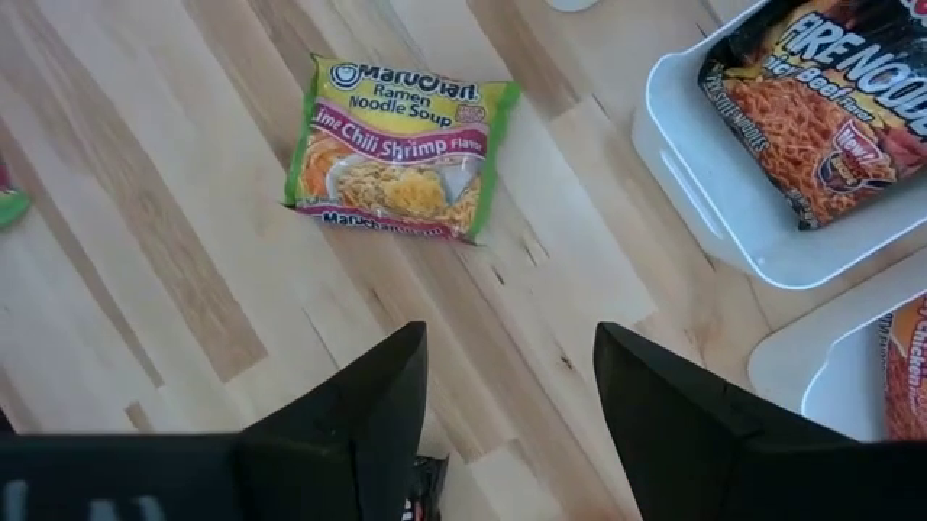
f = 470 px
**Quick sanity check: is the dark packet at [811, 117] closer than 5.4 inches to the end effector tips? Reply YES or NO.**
NO.

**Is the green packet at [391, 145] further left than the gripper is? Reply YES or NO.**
YES.

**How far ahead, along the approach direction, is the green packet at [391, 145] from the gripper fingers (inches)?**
8 inches.

